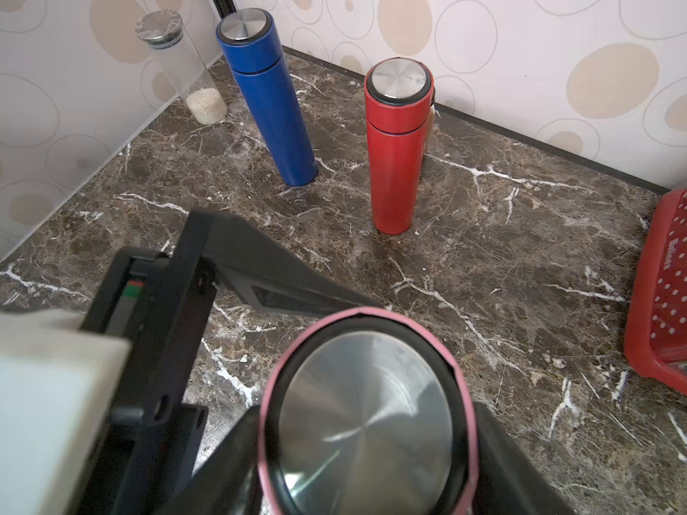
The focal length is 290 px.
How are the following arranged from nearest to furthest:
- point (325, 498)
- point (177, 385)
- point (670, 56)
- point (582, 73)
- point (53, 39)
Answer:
point (325, 498) → point (177, 385) → point (670, 56) → point (582, 73) → point (53, 39)

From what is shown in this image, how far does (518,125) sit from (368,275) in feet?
1.30

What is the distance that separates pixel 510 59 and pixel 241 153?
1.584ft

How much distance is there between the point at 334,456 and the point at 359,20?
25.92 inches

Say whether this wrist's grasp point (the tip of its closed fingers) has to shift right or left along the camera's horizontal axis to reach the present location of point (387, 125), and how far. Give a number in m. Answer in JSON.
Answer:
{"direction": "right", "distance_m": 0.034}

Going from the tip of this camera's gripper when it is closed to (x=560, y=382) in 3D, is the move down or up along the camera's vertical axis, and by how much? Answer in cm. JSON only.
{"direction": "down", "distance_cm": 9.5}

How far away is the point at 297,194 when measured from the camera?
0.50m

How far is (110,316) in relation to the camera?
0.332 ft

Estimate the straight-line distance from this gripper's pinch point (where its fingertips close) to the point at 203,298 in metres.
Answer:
0.07

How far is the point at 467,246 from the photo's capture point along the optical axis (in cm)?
42.2

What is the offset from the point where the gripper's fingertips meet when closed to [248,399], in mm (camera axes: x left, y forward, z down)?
(128, 287, 120)

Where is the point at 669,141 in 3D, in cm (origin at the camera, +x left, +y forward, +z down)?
(-49.4, 39.5, -16.4)

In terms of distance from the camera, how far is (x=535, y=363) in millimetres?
351

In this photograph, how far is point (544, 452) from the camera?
1.036ft

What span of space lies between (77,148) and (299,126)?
47.7 cm

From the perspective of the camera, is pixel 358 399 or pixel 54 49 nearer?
pixel 358 399

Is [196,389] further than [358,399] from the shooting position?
Yes

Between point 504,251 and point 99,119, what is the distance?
776mm

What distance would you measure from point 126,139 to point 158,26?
289 mm

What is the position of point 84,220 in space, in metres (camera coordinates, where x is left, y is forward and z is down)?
(0.437, 0.528, -0.059)

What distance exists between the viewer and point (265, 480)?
79 mm

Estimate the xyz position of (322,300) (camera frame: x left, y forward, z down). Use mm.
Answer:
(8, 121, 16)

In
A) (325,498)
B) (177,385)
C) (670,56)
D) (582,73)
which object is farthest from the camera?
(582,73)

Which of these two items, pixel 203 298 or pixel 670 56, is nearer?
pixel 203 298

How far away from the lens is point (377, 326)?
0.09 meters

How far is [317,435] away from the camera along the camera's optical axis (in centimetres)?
8.0

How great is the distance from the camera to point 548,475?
30.7 centimetres
